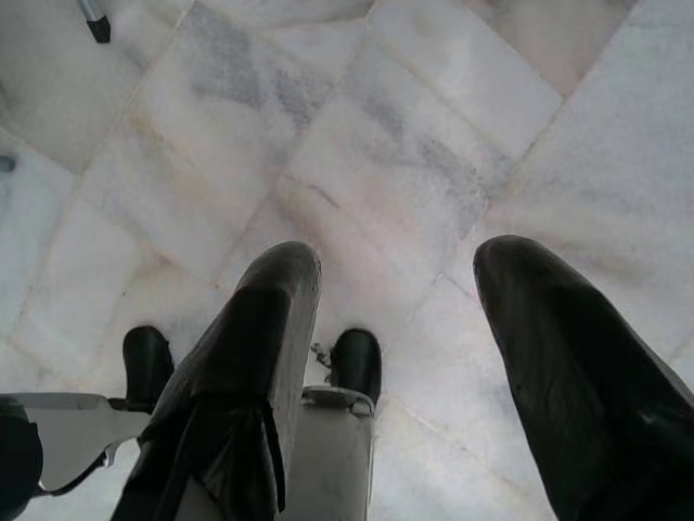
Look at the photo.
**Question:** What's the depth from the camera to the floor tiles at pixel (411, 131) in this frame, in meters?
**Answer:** 0.634 m.

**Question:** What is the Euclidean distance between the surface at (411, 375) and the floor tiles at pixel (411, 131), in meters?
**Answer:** 0.349 m.

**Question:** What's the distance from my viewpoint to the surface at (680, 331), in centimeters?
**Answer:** 60.9 cm.

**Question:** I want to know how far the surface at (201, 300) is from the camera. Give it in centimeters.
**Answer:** 65.9 cm.

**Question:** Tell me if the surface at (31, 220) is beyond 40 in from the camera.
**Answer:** Nope.

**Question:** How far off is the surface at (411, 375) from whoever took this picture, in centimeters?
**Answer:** 62.8 cm.

